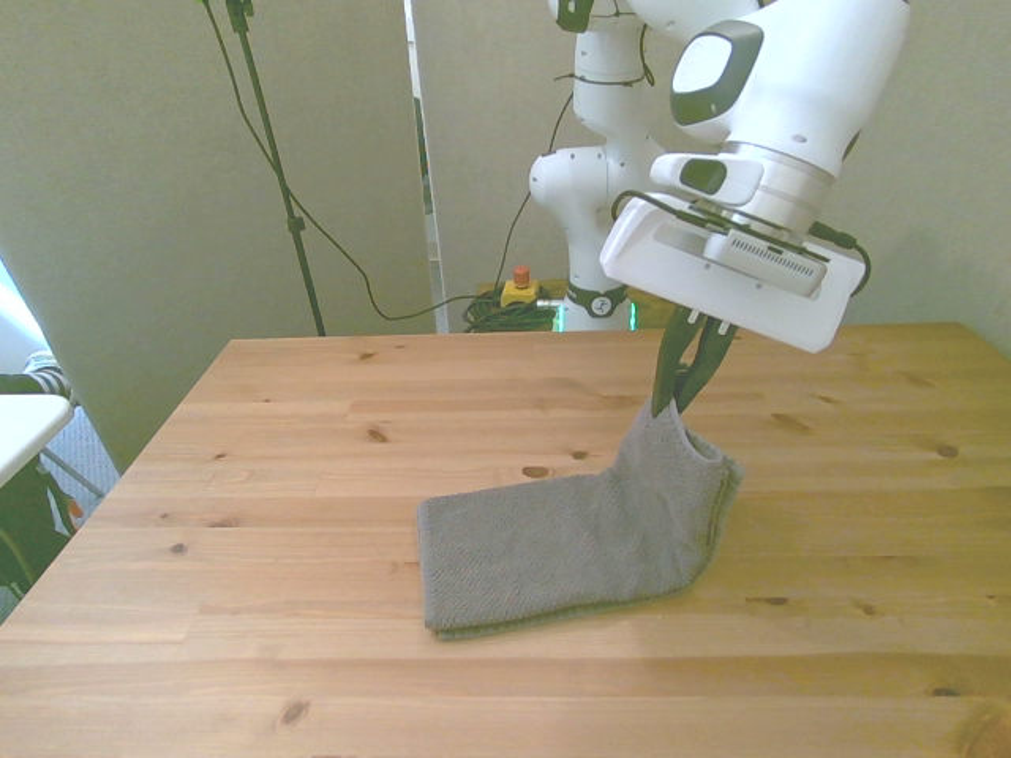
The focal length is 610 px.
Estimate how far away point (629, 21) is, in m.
0.801
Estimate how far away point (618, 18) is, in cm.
79.4
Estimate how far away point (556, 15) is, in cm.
80.2
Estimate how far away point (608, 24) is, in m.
0.806
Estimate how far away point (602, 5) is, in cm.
77.7
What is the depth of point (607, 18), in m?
0.794
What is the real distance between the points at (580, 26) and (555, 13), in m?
0.037
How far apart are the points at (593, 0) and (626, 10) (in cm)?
4.6
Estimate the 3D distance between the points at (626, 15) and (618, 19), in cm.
1.2
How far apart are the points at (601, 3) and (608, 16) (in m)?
0.021
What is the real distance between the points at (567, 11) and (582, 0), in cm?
2.4
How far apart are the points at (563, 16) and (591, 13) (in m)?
0.037
